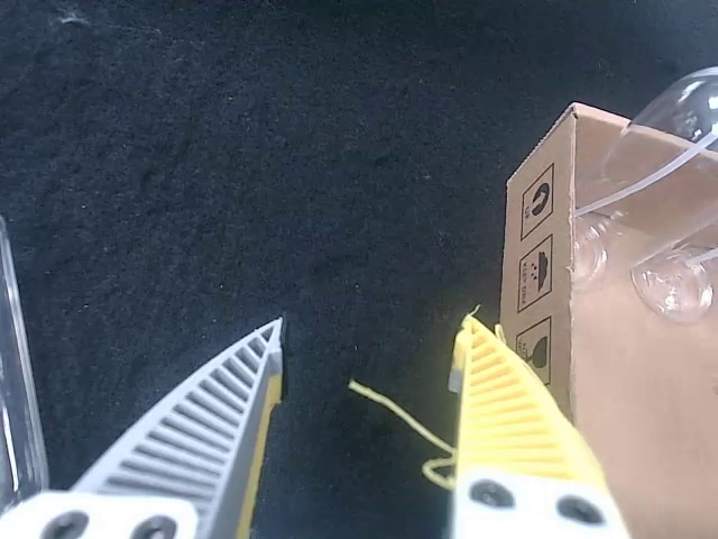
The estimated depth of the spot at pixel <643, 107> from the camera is 27.8cm.
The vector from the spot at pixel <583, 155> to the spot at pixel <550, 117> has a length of 6.8cm.
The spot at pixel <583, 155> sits 20.1cm from the camera.
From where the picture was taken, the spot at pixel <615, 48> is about 29.5cm away.
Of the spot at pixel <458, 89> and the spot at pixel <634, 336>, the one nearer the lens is the spot at pixel <634, 336>.
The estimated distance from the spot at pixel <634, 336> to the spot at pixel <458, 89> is 14.0cm.
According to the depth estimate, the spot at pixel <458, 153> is 23.8cm from the camera.
